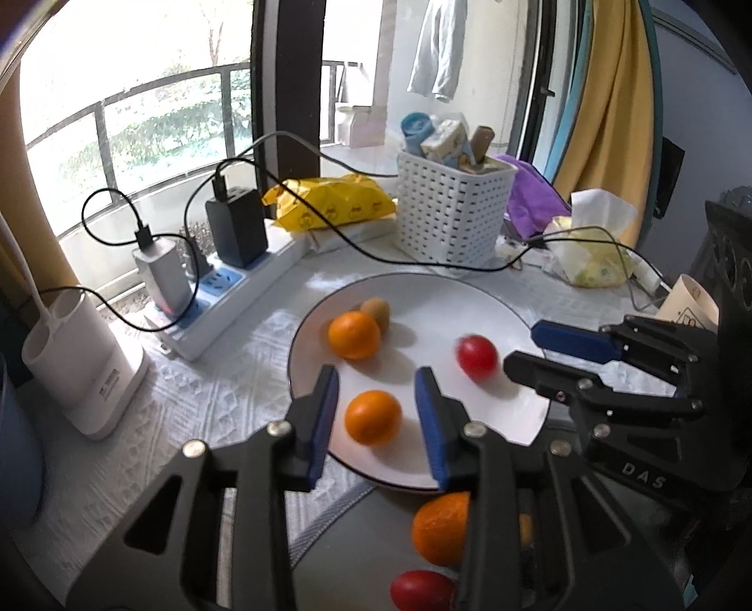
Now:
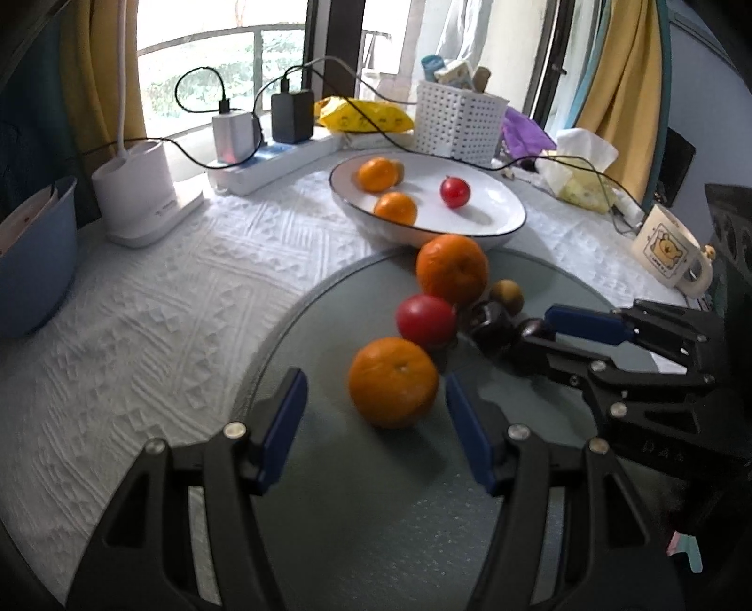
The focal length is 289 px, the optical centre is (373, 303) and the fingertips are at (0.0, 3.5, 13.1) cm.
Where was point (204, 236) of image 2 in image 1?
[156, 440]
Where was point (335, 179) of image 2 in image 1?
[299, 351]
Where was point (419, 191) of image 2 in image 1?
[412, 343]
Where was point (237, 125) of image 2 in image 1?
[161, 271]
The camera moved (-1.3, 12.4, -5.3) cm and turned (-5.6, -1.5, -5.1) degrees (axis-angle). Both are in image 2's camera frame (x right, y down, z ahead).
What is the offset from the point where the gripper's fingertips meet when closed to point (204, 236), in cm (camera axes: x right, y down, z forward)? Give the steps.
In image 1: (156, 440)
Lens distortion: too large to triangulate
Depth ≈ 20.7 cm
Right of the camera ≈ -14.2 cm
Down from the camera ≈ -5.6 cm
Offset = (right, down, depth) - fingertips = (-14.2, -5.6, 20.7) - (0.0, 3.5, 13.1) = (-14.2, -9.1, 7.6) cm
Between the fingers? no
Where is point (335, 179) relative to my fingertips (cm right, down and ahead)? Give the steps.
In image 1: (299, 351)
Lens distortion: too large to triangulate
Depth ≈ 23.2 cm
Right of the camera ≈ -3.3 cm
Down from the camera ≈ -10.7 cm
Offset = (right, down, depth) - fingertips = (-3.3, -10.7, 23.2) - (0.0, 3.5, 13.1) = (-3.3, -14.2, 10.1) cm
Between the fingers? no
